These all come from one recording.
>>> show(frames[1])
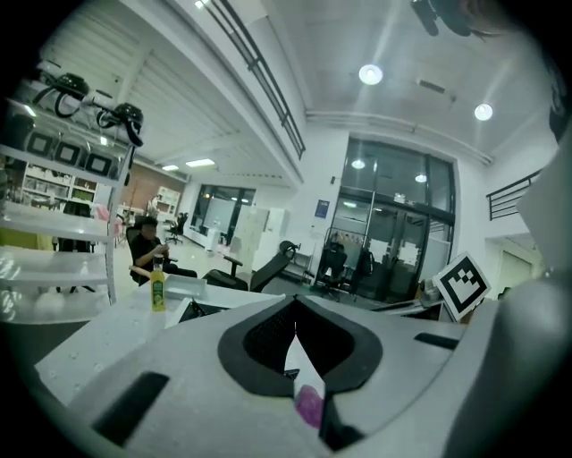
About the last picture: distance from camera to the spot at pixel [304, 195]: 3.55 meters
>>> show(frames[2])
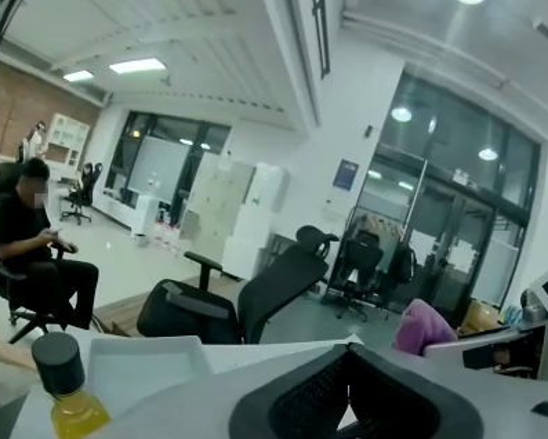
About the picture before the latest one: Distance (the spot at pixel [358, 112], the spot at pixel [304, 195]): 2.84 meters
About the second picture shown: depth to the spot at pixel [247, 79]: 2.80 meters
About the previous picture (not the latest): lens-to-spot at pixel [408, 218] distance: 2.89 meters
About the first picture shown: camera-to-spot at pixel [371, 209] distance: 3.19 meters
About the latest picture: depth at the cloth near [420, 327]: 0.16 meters
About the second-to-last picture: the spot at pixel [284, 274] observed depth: 3.29 meters
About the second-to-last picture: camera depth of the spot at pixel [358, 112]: 2.83 meters
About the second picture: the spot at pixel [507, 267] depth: 2.26 meters
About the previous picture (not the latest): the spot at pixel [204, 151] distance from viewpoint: 2.89 meters
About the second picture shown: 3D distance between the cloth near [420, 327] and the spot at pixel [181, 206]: 4.52 meters
